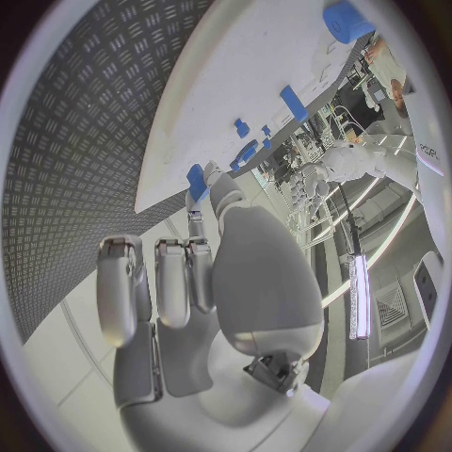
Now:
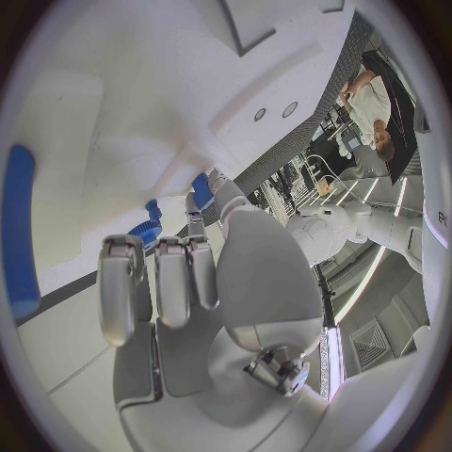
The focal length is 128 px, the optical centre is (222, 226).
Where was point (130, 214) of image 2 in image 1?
[256, 129]
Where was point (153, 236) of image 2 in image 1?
[254, 149]
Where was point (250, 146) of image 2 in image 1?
[304, 101]
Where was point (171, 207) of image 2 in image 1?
[263, 133]
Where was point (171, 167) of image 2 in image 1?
[281, 108]
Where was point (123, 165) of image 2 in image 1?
[276, 103]
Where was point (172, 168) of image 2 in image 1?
[281, 108]
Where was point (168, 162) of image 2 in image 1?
[282, 106]
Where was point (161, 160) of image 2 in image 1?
[281, 104]
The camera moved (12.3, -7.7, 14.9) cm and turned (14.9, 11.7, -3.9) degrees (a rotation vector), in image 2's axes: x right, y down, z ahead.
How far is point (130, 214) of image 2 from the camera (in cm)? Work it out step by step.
Match in image 1: (256, 129)
Lens distortion: too large to triangulate
Depth by eye ~ 11.4 cm
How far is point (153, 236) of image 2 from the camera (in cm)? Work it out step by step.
Match in image 1: (254, 149)
Lens distortion: too large to triangulate
Depth by eye ~ 16.9 cm
